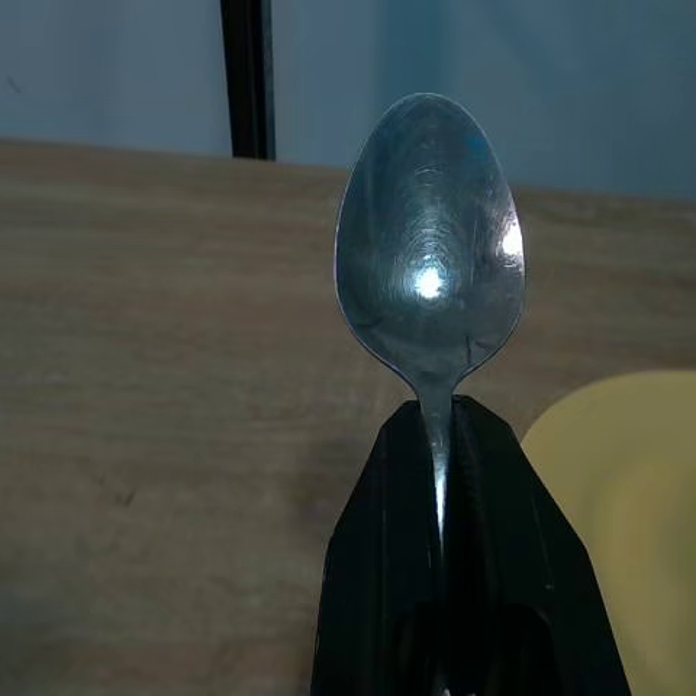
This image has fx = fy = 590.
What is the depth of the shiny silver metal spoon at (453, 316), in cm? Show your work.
Physical size ≈ 3.6 cm
Opposite edges: (345, 316), (518, 316)
Apparent size = 518 − 345 = 173 px
Depth = focal length × physical size / apparent size = 590 × 3.6 / 173 = 12.3 cm
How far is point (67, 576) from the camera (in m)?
0.19
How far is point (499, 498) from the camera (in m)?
0.08
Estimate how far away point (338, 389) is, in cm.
27.2
